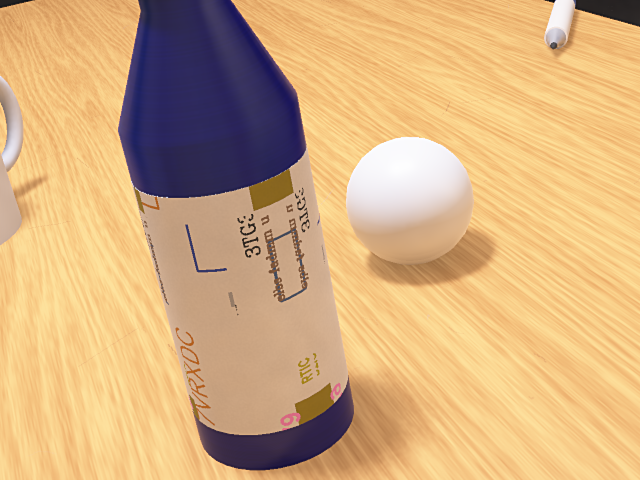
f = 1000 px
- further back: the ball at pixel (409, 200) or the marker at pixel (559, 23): marker
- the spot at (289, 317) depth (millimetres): 319
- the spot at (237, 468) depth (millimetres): 343
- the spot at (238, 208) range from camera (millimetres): 299
